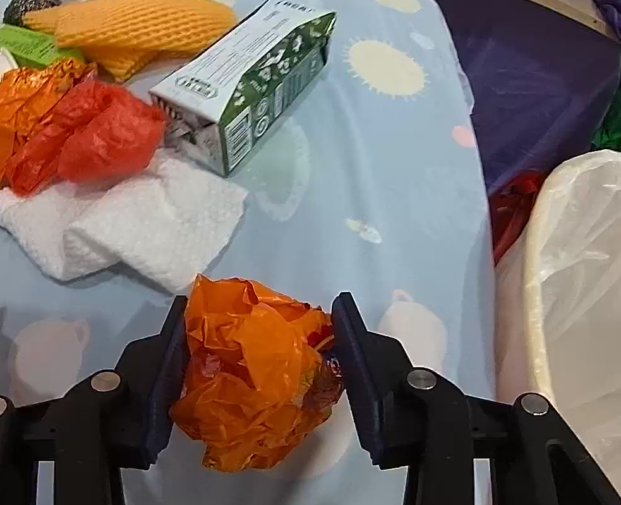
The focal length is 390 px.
The camera sees the green carton at (256, 89) at a depth of 0.18 m.
Comparing the point at (594, 125) with the point at (518, 212), the nearer to the camera is the point at (594, 125).
A straight line from the crumpled orange plastic bag at (256, 380) to the point at (594, 125) would be 0.77 m long.
The crumpled orange plastic bag at (256, 380) sits 0.09 m from the camera.
Out of the point at (385, 383) and the point at (220, 93), closest to the camera is the point at (385, 383).
The camera is separated from the point at (450, 359) by 0.17 m.
As the crow flies, the point at (323, 121) to the green carton at (256, 89) is 0.06 m.
Looking through the camera, the point at (188, 129) is about 0.18 m away.
